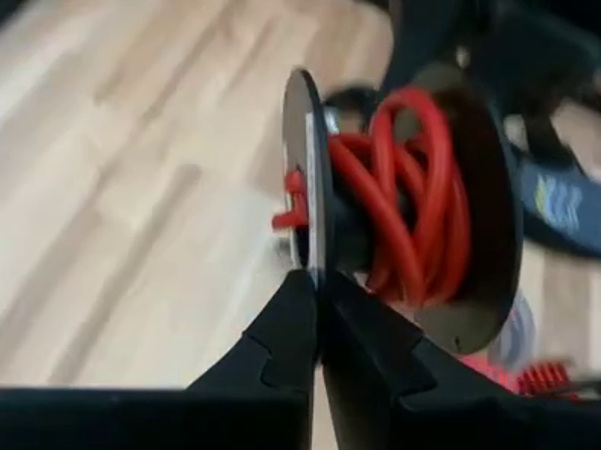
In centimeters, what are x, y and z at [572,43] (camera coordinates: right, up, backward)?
(7.6, 5.1, -14.3)

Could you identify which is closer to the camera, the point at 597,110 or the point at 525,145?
the point at 525,145

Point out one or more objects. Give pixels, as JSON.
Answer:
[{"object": "red cord", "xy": [408, 192]}]

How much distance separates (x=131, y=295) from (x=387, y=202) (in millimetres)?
246

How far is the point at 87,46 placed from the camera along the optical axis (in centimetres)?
39.7

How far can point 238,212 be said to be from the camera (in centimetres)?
36.8

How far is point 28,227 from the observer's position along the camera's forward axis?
316 millimetres

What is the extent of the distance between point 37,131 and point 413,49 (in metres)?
0.298

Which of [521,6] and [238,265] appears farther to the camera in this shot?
[238,265]

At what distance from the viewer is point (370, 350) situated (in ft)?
0.229

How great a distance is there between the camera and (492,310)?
0.111m

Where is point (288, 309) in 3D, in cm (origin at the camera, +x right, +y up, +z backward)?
(-0.2, -1.4, -8.4)

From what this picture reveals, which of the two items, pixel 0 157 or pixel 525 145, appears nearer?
pixel 0 157

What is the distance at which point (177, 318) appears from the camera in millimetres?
319

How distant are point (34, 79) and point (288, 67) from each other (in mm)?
217

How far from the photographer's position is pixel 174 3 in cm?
44.9

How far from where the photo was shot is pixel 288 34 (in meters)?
0.473

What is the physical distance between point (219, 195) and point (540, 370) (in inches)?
10.32
